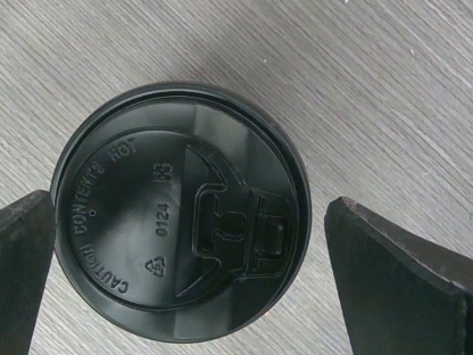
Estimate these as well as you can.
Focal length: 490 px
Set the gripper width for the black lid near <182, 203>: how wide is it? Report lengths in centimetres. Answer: 7.8 centimetres.
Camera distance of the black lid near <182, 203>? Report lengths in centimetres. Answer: 14.6 centimetres.
